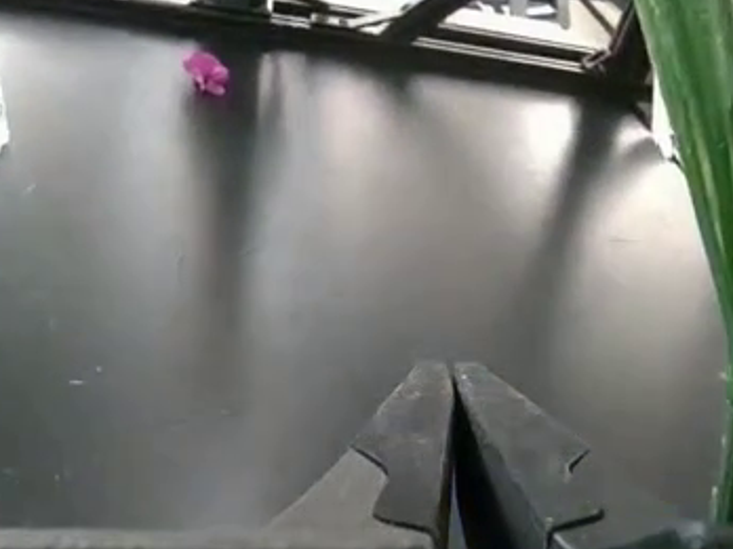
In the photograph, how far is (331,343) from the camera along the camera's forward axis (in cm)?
32.8

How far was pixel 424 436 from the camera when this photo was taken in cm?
7.6

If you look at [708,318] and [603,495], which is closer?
[603,495]

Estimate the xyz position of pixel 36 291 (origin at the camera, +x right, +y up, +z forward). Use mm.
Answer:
(-152, -8, 319)

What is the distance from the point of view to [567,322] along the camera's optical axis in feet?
1.228

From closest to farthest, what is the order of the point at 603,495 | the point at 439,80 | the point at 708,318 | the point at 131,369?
the point at 603,495, the point at 131,369, the point at 708,318, the point at 439,80

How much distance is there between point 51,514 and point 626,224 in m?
0.389

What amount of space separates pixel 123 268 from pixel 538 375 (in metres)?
0.213

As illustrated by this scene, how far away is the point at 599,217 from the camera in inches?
18.46

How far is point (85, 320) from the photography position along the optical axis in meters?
0.311

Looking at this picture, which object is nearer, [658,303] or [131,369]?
[131,369]

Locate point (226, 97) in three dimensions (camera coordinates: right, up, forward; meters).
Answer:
(-0.100, 0.127, 0.496)

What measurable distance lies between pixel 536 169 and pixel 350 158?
0.142 m

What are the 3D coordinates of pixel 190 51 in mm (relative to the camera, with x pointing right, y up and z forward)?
(-138, 176, 542)

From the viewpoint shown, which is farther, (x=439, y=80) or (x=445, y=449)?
(x=439, y=80)

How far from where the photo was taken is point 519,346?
1.155ft

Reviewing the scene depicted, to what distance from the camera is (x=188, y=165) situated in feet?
1.381

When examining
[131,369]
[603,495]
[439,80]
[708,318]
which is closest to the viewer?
[603,495]

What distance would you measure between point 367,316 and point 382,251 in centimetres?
5.7

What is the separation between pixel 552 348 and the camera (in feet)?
1.165

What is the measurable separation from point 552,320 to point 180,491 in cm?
21.5

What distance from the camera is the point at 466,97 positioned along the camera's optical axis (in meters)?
0.578

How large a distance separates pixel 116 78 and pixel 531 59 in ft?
1.210
